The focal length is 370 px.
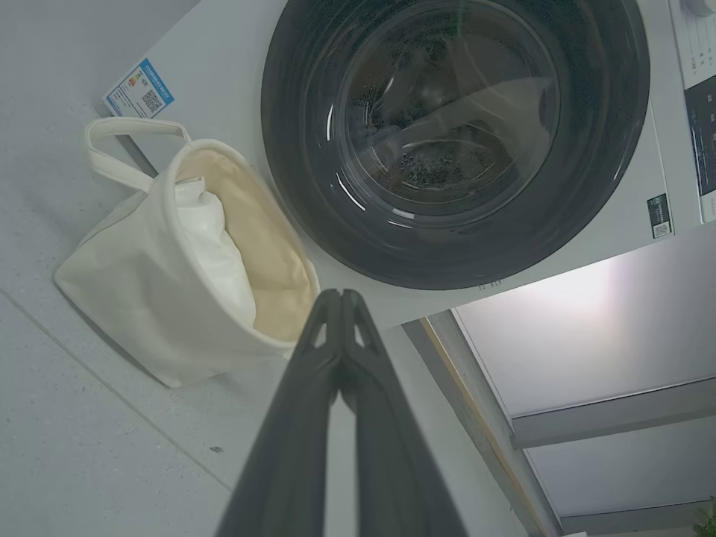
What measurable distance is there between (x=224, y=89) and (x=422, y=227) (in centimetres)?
36.0

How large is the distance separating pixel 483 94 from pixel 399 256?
0.843ft

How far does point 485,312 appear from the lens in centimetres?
185.4

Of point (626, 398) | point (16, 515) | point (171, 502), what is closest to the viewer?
point (16, 515)

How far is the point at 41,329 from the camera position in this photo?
1.360 feet

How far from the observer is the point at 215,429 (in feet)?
1.905

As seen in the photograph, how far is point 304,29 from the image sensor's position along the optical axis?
1.402 feet

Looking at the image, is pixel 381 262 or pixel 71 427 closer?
pixel 71 427

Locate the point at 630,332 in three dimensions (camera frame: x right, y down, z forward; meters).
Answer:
(1.364, 0.321, 1.855)

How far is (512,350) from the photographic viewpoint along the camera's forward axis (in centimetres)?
203.4

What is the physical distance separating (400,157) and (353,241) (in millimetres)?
147

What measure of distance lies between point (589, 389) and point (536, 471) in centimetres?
86.1

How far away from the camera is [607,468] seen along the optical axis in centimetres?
243.1

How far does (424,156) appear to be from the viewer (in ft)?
1.823

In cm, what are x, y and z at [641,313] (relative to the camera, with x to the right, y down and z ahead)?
(136.2, 21.8, 177.9)

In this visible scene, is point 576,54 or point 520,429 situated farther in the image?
point 520,429

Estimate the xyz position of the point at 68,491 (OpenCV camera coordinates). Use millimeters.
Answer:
(-319, 246, 386)

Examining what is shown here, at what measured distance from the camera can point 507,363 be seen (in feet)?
6.864

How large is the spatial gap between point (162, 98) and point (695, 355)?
2521 mm

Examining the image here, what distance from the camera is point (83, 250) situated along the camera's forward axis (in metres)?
0.423

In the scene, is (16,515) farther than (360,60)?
No

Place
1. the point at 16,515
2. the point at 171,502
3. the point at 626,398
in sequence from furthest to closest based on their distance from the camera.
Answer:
the point at 626,398, the point at 171,502, the point at 16,515

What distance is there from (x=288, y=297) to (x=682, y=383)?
2.400 meters
